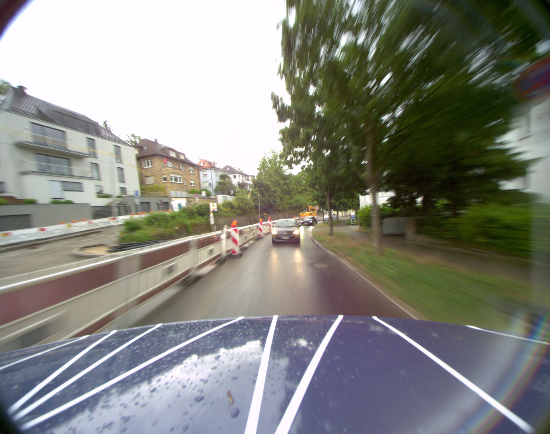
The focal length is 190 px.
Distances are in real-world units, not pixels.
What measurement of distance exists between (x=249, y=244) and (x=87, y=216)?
2102cm

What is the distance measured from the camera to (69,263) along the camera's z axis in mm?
10396

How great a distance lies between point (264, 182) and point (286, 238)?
27.9 metres

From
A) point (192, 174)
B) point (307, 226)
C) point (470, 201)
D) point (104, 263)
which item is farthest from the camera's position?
point (192, 174)

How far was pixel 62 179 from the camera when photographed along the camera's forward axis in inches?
826

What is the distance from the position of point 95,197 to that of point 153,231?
53.2ft

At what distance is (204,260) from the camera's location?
5635 millimetres

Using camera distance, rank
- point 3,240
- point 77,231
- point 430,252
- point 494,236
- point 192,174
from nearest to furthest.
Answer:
point 494,236 → point 430,252 → point 3,240 → point 77,231 → point 192,174

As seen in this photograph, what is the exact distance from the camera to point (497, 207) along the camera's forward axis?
667 centimetres

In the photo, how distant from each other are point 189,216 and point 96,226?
980 cm

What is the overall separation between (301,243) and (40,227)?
2336 cm

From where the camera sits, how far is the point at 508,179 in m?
6.67

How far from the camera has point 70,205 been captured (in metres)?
19.5

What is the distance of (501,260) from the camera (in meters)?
5.60

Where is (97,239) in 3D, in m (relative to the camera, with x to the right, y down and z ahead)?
(-15.55, 1.77, 16.77)

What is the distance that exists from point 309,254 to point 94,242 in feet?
58.5

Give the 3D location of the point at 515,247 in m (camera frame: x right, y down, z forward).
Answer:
(6.71, 0.81, 5.42)

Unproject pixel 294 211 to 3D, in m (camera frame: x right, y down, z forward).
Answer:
(5.07, -2.10, 52.61)

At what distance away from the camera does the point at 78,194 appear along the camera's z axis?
2229 cm

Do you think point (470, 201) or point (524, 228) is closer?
point (524, 228)

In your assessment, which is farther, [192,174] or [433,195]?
[192,174]

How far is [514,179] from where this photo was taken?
22.6 feet
